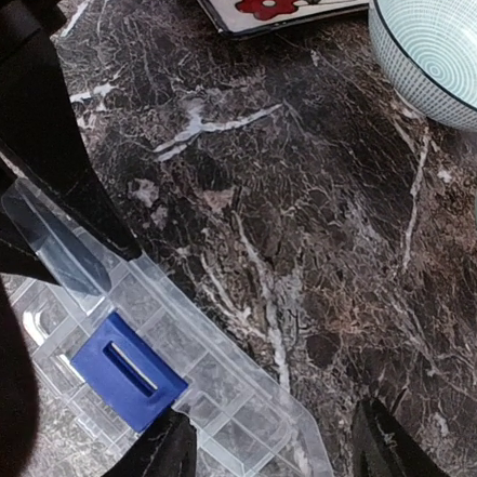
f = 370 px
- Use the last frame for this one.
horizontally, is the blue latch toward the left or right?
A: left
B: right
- A
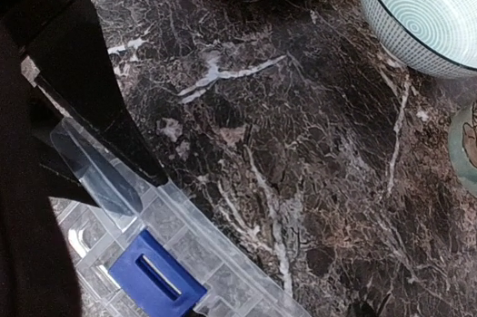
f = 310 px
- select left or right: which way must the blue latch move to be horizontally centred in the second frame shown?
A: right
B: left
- A
